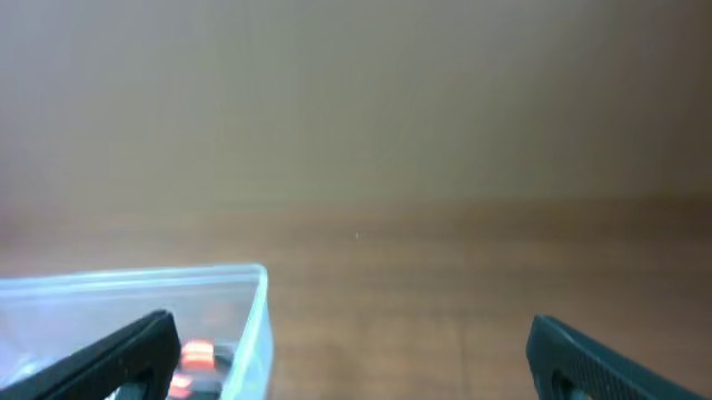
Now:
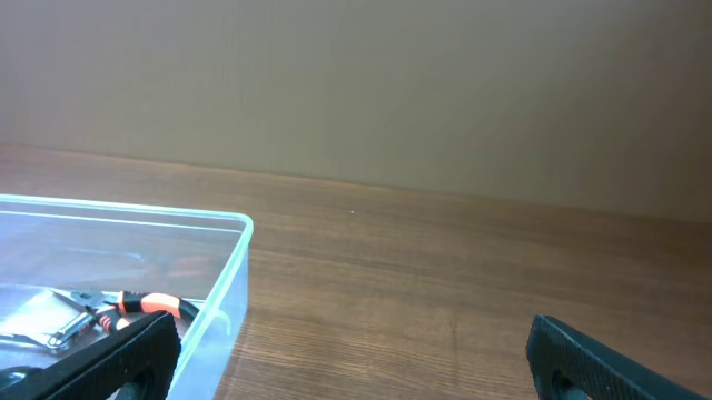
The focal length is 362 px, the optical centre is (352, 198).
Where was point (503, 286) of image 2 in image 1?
[505, 289]
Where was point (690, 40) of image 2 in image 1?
[651, 29]
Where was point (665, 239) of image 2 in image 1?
[660, 217]
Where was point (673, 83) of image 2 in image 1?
[643, 70]
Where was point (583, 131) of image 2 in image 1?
[565, 126]
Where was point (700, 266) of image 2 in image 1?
[693, 241]
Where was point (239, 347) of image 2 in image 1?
[272, 384]
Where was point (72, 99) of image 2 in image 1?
[86, 165]
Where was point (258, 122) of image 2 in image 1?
[258, 161]
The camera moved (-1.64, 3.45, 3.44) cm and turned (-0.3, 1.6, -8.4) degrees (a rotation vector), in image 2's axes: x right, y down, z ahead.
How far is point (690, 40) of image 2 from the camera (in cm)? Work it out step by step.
In image 1: (651, 29)
Lens distortion: small
With the camera's turn undone = (651, 29) rotated by (0.3, -1.6, 8.4) degrees = (656, 74)
Disparity in x = 656 - 690 = -34 px
Pixels from centre = 656 - 352 = 304 px
Depth = (focal length × move right - pixels from centre × move ahead) / disparity = (362 × (-1.64) - 304 × 3.44) / (-34) = (-593.68 - 1045.76) / (-34) = -1639.44 / (-34) = 48.2 cm
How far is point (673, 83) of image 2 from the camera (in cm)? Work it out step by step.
In image 1: (643, 70)
Lens distortion: small
With the camera's turn undone = (643, 70) rotated by (0.3, -1.6, 8.4) degrees = (642, 113)
Disparity in x = 642 - 673 = -31 px
Pixels from centre = 642 - 352 = 290 px
Depth = (focal length × move right - pixels from centre × move ahead) / disparity = (362 × (-1.64) - 290 × 3.44) / (-31) = (-593.68 - 997.6) / (-31) = -1591.28 / (-31) = 51.3 cm
